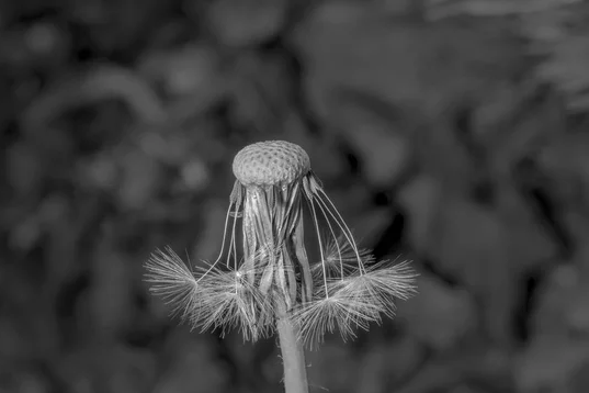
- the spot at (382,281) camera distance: 20 centimetres.
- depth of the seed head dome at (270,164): 17 centimetres.
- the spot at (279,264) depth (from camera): 17 centimetres.
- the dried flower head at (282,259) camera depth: 17 centimetres.
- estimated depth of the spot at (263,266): 17 centimetres.
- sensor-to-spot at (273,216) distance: 17 centimetres.
